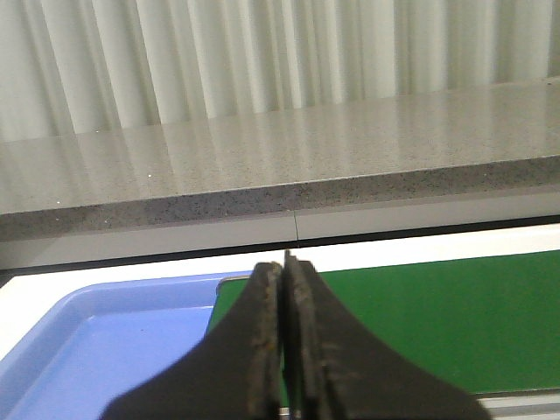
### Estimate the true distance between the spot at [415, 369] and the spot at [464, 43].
109.8 cm.

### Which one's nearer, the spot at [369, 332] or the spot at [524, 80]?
The spot at [369, 332].

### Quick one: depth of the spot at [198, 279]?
48.2 cm.

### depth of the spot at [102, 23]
102.6 cm.

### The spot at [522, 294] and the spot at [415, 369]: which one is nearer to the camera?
The spot at [415, 369].

